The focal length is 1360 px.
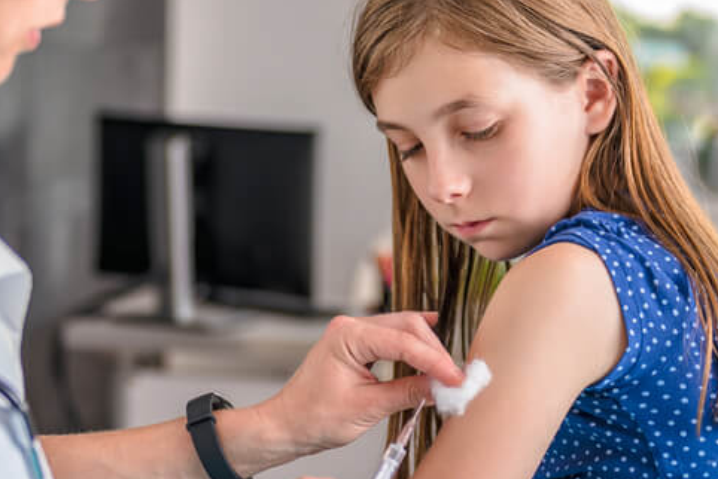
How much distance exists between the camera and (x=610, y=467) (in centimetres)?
123

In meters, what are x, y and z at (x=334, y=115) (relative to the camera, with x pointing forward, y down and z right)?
(4.19, -0.38, -0.08)

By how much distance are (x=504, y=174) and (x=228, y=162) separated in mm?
1924

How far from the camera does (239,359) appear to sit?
331 centimetres

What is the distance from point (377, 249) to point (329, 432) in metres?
2.36

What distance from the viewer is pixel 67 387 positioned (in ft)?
11.4

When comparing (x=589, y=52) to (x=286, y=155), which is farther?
(x=286, y=155)

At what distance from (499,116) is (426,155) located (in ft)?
0.27

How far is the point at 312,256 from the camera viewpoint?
10.5ft

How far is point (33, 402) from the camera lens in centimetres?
326

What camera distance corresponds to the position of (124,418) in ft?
10.8

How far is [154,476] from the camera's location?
127 centimetres

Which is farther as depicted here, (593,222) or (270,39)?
(270,39)

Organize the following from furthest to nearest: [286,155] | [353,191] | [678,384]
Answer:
[353,191]
[286,155]
[678,384]

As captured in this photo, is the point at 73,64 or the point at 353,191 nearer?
the point at 73,64

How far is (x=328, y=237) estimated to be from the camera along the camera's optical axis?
4.21m

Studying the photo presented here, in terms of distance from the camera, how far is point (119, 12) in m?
3.75

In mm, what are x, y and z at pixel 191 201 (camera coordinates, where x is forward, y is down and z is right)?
(3224, -90, -399)

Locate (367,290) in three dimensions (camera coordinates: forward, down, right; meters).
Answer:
(3.51, 0.13, 0.02)

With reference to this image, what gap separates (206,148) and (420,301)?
177 cm

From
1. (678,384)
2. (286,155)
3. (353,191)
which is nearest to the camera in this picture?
(678,384)

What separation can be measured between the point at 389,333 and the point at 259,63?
3.13 m

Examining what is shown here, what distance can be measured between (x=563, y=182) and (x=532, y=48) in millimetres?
138
